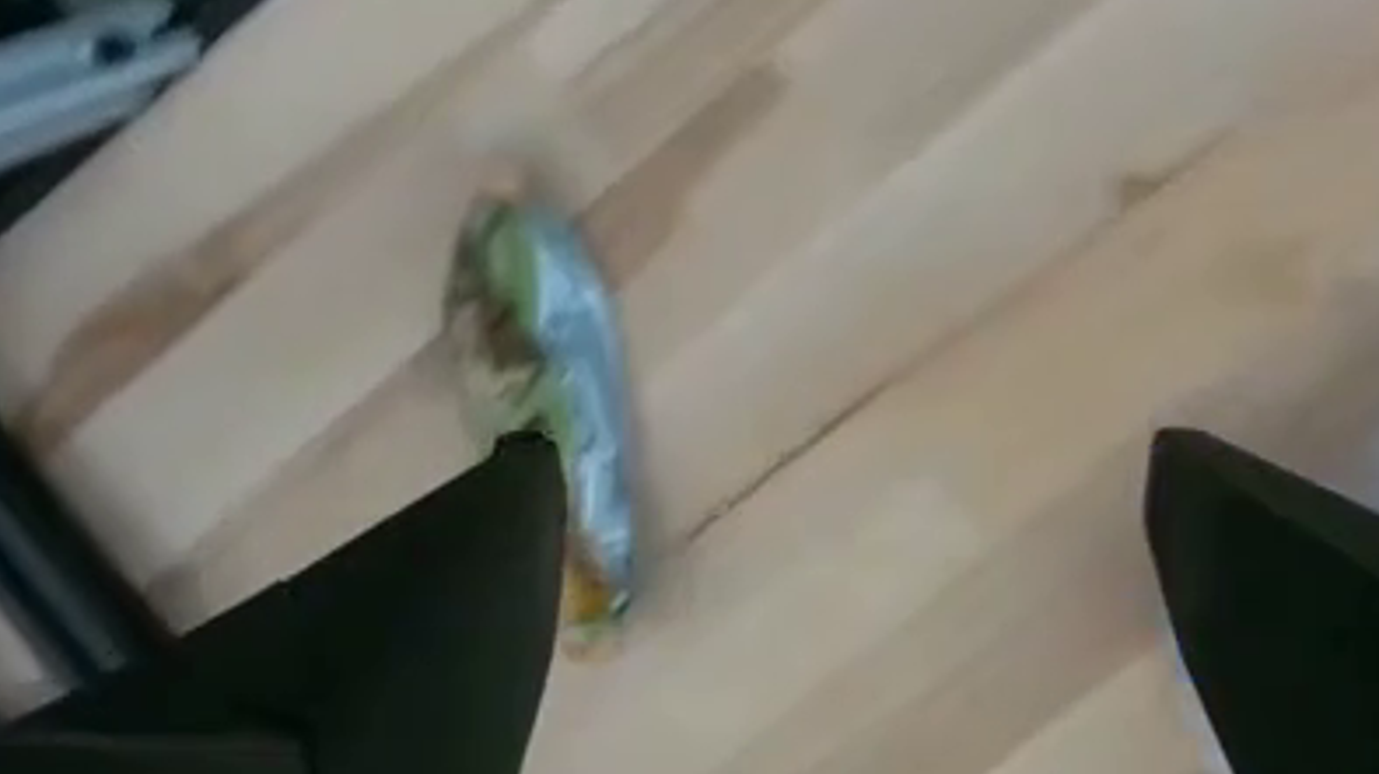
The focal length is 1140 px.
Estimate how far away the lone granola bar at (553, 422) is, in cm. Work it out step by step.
Real size ≈ 12.0 cm
Endpoints: (498, 186), (607, 650)
Apparent size = √((607 − 498)² + (650 − 186)²) = 477 px
Distance = focal length × real size / apparent size = 1140 × 12.0 / 477 = 28.7 cm
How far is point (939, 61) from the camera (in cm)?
28.3
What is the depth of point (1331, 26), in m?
0.278
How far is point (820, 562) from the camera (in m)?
0.290
